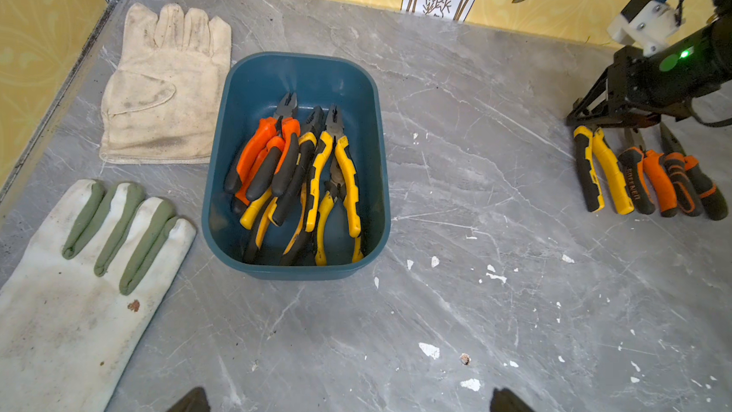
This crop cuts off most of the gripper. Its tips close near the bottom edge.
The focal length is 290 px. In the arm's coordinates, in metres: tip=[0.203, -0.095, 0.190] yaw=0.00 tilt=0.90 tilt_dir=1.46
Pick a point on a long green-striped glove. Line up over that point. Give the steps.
Long green-striped glove: at (42, 349)
Where the gripper would land: (319, 389)
Gap right in the image ≈ -0.231 m
Gap up in the image ≈ 0.031 m
Image right, in the arm's axes = (cos(yaw), sin(yaw)) = (cos(0.00), sin(0.00)) = (1.000, 0.000)
Image up, in the arm's axes = (-sin(yaw), cos(yaw)) = (0.000, 1.000)
Move = gap right × image right + gap up × image up = -0.231 × (1.000, 0.000) + 0.031 × (0.000, 1.000) = (-0.231, 0.031) m
Target = tip + move = (0.203, -0.095) + (-0.231, 0.031) = (-0.028, -0.064) m
Length of the move = √((-0.231)² + 0.031²) = 0.233 m
Lined up before the move (within 0.02 m)? 0.233 ≥ 0.02, so no
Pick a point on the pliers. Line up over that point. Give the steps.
Pliers: at (313, 183)
Where the gripper would land: (319, 389)
Gap right in the image ≈ -0.013 m
Gap up in the image ≈ 0.179 m
Image right, in the arm's axes = (cos(yaw), sin(yaw)) = (cos(0.00), sin(0.00)) = (1.000, 0.000)
Image up, in the arm's axes = (-sin(yaw), cos(yaw)) = (0.000, 1.000)
Move = gap right × image right + gap up × image up = -0.013 × (1.000, 0.000) + 0.179 × (0.000, 1.000) = (-0.013, 0.179) m
Target = tip + move = (0.203, -0.095) + (-0.013, 0.179) = (0.190, 0.084) m
Length of the move = √((-0.013)² + 0.179²) = 0.179 m
Lined up before the move (within 0.02 m)? 0.179 ≥ 0.02, so no
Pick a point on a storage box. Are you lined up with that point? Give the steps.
Storage box: at (294, 270)
Where the gripper would land: (319, 389)
Gap right in the image ≈ -0.026 m
Gap up in the image ≈ 0.084 m
Image right, in the arm's axes = (cos(yaw), sin(yaw)) = (cos(0.00), sin(0.00)) = (1.000, 0.000)
Image up, in the arm's axes = (-sin(yaw), cos(yaw)) = (0.000, 1.000)
Move = gap right × image right + gap up × image up = -0.026 × (1.000, 0.000) + 0.084 × (0.000, 1.000) = (-0.026, 0.084) m
Target = tip + move = (0.203, -0.095) + (-0.026, 0.084) = (0.177, -0.011) m
Length of the move = √((-0.026)² + 0.084²) = 0.088 m
Lined up (within 0.02 m)? 0.088 ≥ 0.02, so no
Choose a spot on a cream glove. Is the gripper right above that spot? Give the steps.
Cream glove: at (163, 80)
Where the gripper would land: (319, 389)
Gap right in the image ≈ -0.207 m
Gap up in the image ≈ 0.332 m
Image right, in the arm's axes = (cos(yaw), sin(yaw)) = (cos(0.00), sin(0.00)) = (1.000, 0.000)
Image up, in the arm's axes = (-sin(yaw), cos(yaw)) = (0.000, 1.000)
Move = gap right × image right + gap up × image up = -0.207 × (1.000, 0.000) + 0.332 × (0.000, 1.000) = (-0.207, 0.332) m
Target = tip + move = (0.203, -0.095) + (-0.207, 0.332) = (-0.004, 0.237) m
Length of the move = √((-0.207)² + 0.332²) = 0.391 m
Lined up (within 0.02 m)? 0.391 ≥ 0.02, so no
